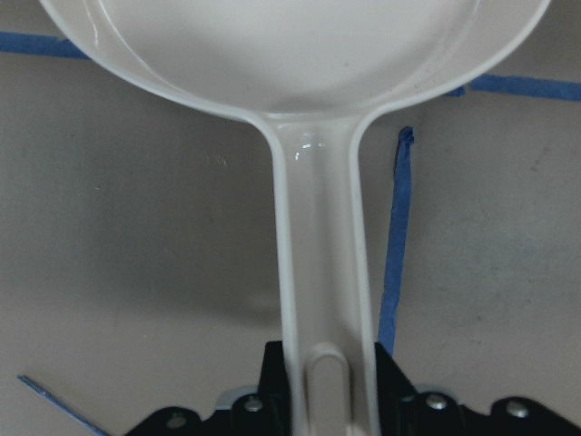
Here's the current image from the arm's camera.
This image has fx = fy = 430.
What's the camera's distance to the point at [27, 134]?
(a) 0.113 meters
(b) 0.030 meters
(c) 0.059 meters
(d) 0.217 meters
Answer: d
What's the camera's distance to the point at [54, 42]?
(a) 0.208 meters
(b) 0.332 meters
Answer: a
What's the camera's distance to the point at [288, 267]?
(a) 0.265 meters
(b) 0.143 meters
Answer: b
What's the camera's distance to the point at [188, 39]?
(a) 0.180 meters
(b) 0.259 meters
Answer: a
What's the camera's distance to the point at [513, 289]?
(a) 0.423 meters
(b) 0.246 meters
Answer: b
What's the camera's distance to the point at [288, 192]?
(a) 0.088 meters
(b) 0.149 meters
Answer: b
